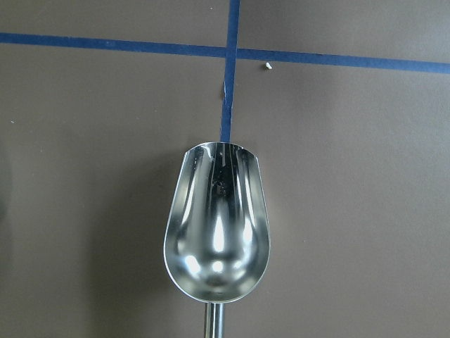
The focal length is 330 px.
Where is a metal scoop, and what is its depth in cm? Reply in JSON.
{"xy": [216, 241], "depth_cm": 30.2}
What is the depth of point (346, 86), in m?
0.324
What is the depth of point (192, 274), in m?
0.298
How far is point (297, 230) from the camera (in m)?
0.333
